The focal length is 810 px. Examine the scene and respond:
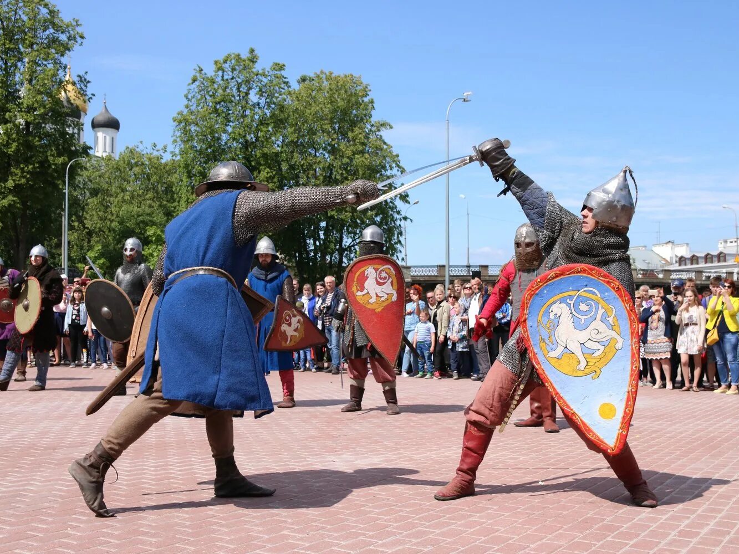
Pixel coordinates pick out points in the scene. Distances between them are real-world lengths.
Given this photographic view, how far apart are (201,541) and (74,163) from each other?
130 feet

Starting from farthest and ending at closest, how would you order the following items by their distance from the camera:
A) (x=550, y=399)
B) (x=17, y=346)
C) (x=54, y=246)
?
1. (x=54, y=246)
2. (x=17, y=346)
3. (x=550, y=399)

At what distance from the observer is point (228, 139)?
4019cm

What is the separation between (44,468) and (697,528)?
4.25 metres

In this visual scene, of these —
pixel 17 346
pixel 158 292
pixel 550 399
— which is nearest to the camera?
pixel 158 292

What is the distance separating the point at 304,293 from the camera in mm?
18098

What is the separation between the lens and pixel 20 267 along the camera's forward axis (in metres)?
35.7

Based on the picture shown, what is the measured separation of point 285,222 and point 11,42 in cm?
3618

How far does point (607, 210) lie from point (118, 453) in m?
2.97

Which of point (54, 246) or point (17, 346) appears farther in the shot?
point (54, 246)

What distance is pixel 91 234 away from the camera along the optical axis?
6425 centimetres

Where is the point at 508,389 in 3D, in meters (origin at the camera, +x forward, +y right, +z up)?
(4.57, 0.78, -0.63)

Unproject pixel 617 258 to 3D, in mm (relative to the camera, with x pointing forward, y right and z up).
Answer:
(4571, 1392, 101)

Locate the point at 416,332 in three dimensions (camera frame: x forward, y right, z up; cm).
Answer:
(1615, 94, -111)

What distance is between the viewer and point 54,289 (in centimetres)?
1097

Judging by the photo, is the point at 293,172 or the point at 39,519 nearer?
the point at 39,519

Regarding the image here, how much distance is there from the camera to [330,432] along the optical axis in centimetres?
761

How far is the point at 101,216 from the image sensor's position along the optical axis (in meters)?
63.8

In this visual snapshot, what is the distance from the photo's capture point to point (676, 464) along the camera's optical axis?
5785mm

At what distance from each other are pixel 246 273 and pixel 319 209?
0.63m

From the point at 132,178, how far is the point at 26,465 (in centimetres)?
6363

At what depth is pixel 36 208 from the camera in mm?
36310

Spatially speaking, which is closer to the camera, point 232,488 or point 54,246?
point 232,488
